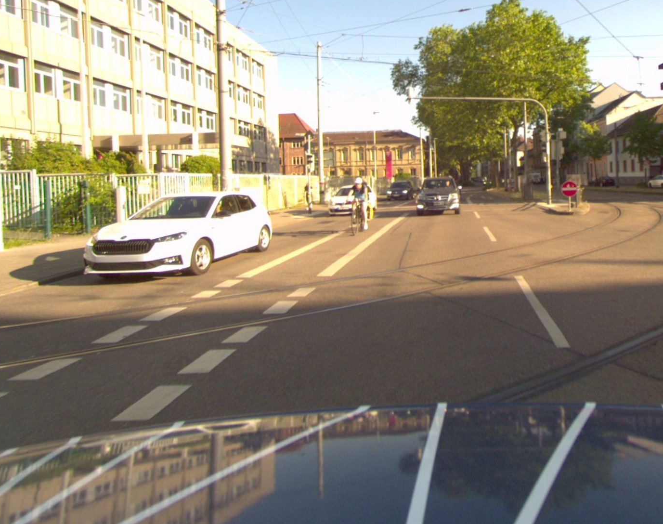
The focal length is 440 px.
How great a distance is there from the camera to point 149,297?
769cm

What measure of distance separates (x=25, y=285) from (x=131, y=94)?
36898 mm

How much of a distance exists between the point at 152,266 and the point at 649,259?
8827mm

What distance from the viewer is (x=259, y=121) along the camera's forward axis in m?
64.8

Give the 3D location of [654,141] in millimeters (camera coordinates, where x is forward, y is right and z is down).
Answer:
(42088, 37067, -13187)

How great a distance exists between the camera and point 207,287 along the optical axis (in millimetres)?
8080

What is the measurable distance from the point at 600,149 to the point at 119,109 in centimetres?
5981

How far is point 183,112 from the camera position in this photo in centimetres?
5026

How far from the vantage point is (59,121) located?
34774 mm

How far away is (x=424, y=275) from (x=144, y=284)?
482 cm

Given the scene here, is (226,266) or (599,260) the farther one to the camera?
(226,266)

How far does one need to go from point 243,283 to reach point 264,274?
675 mm

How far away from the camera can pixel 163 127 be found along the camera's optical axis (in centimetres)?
4528

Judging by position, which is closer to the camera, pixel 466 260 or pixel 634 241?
pixel 466 260

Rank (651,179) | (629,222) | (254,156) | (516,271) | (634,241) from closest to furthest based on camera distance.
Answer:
1. (516,271)
2. (634,241)
3. (629,222)
4. (651,179)
5. (254,156)

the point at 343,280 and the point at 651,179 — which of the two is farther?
the point at 651,179

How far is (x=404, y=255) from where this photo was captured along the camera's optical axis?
9.46 meters

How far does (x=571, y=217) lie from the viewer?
47.6ft

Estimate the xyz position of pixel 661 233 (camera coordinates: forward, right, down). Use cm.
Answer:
(1067, 929, -63)

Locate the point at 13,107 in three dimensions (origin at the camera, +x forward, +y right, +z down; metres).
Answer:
(31.63, -18.96, -9.87)

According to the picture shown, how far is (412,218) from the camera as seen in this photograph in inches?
704

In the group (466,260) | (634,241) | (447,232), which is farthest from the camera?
(447,232)

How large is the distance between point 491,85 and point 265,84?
46959mm
